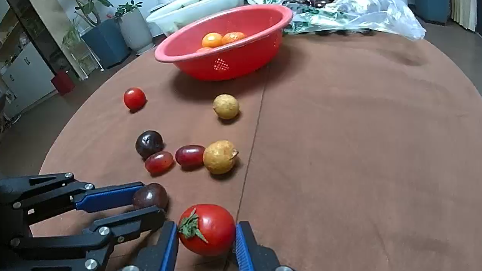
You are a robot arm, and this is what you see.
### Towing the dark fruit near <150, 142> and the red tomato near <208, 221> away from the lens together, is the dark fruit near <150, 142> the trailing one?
no

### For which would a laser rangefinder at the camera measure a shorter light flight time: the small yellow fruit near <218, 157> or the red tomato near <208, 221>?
the red tomato

